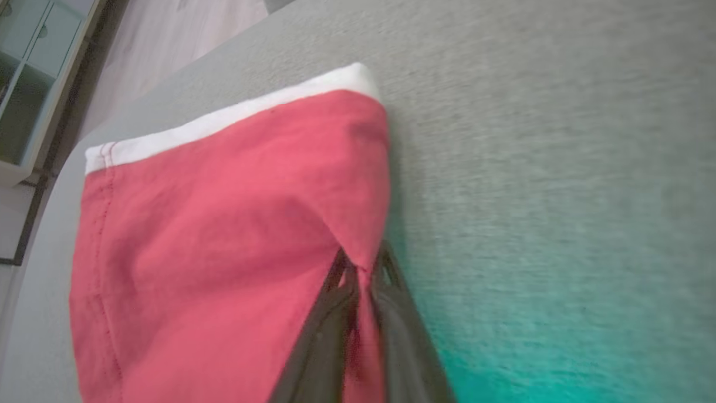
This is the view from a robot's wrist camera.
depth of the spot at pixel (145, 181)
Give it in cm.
approximately 12.6 centimeters
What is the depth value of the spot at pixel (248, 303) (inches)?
approximately 3.9 inches
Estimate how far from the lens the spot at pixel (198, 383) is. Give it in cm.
approximately 9.1 centimeters
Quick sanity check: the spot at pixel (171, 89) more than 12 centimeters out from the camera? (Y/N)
Y
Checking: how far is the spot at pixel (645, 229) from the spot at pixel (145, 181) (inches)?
approximately 7.1 inches
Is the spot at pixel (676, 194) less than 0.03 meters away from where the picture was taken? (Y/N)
N
